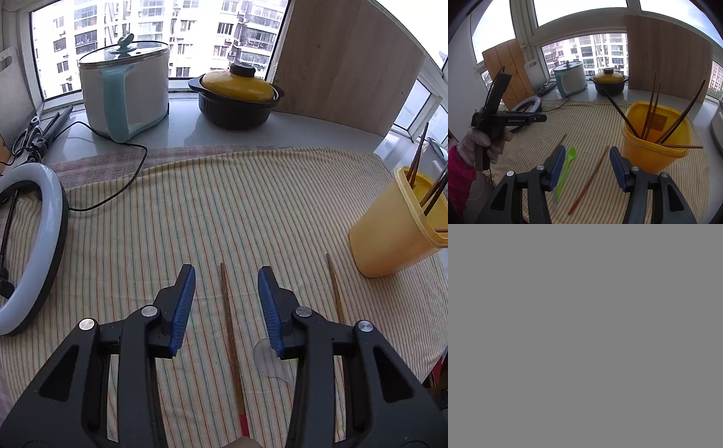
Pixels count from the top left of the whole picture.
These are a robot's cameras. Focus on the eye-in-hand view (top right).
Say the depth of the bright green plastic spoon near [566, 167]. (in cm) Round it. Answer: 27 cm
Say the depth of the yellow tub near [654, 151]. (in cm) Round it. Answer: 13 cm
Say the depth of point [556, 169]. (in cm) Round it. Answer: 8 cm
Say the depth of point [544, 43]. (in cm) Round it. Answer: 55 cm
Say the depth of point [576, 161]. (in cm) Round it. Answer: 28 cm
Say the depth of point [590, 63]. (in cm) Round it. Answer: 62 cm
